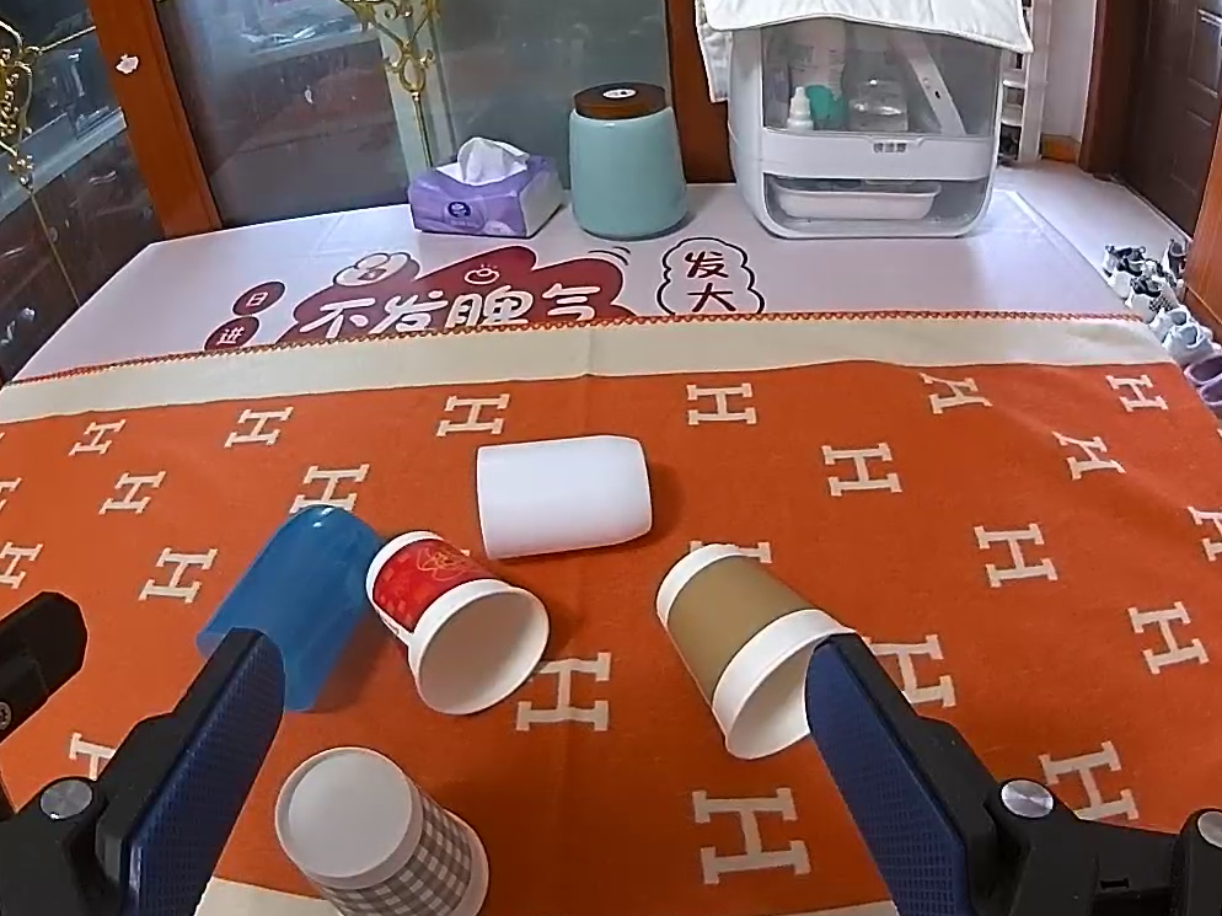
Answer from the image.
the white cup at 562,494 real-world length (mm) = 95
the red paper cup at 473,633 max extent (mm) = 99
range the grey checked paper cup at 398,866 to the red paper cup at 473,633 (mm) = 132
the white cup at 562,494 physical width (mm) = 63
